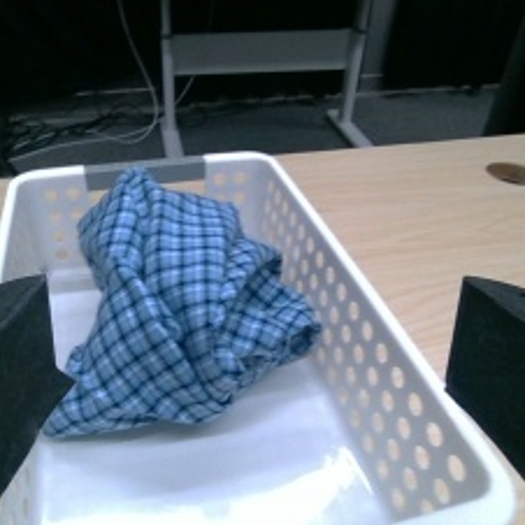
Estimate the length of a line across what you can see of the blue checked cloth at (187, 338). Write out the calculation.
Real span ≈ 11.9 cm
Edges: (174, 424), (211, 199)
Span in pixels = √((211 − 174)² + (424 − 199)²) = 228 px
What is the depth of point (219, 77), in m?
2.24
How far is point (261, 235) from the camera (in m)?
0.36
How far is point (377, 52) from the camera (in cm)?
233.0
